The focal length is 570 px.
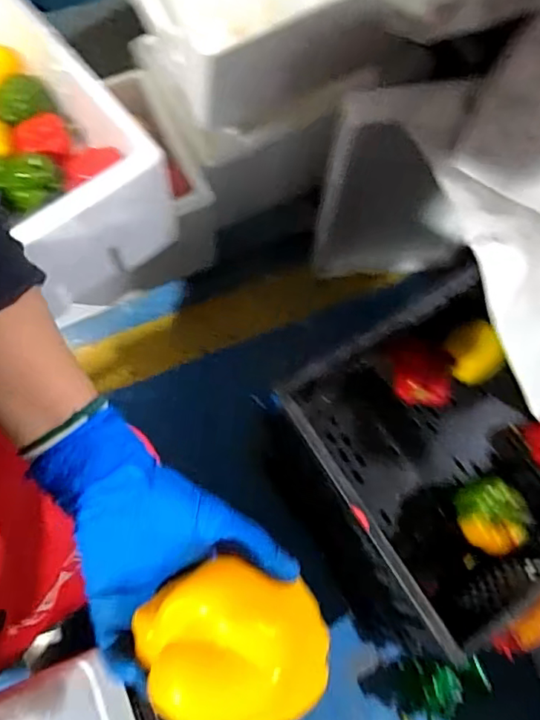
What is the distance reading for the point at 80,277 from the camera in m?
0.898

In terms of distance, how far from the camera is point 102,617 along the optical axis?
1.101 feet

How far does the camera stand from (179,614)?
295 mm

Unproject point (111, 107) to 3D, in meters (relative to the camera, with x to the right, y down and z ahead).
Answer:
(-0.233, -0.371, 0.830)

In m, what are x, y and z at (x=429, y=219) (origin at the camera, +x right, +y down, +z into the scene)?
(0.346, -0.306, 1.257)

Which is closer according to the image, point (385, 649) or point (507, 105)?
point (507, 105)

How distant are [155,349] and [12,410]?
1.023 m

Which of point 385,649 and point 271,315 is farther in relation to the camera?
point 271,315

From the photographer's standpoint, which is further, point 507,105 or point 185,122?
point 185,122

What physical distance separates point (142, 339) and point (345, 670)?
2.713ft

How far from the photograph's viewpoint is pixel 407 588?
2.197 ft

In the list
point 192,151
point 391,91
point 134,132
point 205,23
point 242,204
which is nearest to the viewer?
point 205,23

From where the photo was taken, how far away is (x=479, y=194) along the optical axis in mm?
825

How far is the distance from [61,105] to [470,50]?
0.744m

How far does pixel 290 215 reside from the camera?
1287 millimetres

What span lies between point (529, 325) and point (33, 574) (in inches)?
27.58

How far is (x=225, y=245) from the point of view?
1319mm

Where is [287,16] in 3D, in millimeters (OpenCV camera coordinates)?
(22, -456, 761)

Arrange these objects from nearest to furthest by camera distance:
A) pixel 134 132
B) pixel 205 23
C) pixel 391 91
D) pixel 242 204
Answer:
pixel 205 23 → pixel 134 132 → pixel 391 91 → pixel 242 204

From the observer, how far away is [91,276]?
91.8 cm

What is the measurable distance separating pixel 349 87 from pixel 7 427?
2.911 feet

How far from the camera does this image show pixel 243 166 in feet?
4.003

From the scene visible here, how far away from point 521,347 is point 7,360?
0.714 m
